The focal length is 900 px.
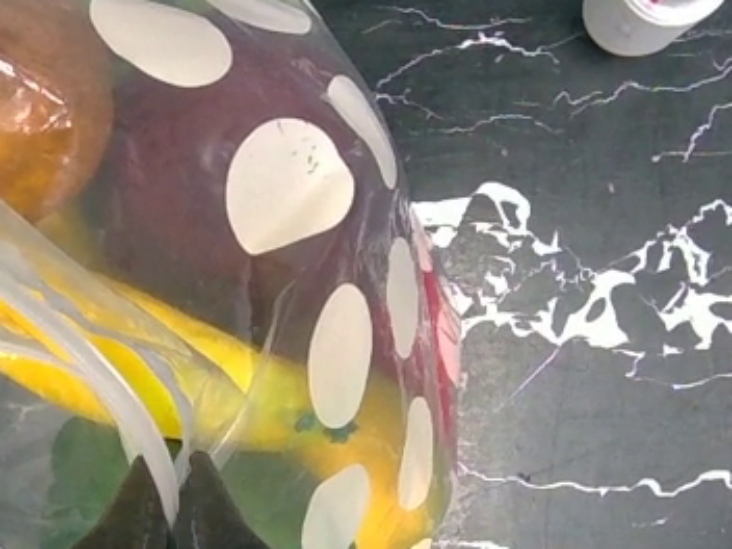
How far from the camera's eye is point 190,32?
17.9cm

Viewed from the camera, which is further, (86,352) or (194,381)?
(194,381)

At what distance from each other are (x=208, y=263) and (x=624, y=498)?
0.753 ft

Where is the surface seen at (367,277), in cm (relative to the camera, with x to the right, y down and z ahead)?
(-0.1, 0.1, 19.4)

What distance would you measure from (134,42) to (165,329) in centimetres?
5.6

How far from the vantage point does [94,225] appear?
0.494 feet

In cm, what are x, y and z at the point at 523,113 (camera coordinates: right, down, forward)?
(5.3, -5.6, 34.2)

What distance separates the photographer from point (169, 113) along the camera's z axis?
165mm

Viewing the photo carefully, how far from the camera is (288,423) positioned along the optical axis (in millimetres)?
172

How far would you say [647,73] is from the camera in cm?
34.4

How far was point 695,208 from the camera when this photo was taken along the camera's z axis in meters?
0.34

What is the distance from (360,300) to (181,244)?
4.5cm

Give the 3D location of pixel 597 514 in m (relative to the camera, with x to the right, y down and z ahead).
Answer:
(0.082, 0.087, 0.341)

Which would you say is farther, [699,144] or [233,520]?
[699,144]

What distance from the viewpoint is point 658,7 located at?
29.2 cm

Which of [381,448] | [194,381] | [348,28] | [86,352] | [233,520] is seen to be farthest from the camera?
[348,28]

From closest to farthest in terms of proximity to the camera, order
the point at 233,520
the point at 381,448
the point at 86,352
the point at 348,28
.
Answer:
the point at 233,520 → the point at 86,352 → the point at 381,448 → the point at 348,28

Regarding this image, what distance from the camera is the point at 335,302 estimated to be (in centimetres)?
18.4

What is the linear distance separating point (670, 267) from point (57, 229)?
0.824ft

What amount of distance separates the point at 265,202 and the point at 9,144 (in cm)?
5.0

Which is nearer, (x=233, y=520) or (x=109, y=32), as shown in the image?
(x=233, y=520)

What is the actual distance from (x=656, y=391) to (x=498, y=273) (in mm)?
69

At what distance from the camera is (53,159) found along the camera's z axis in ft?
0.49
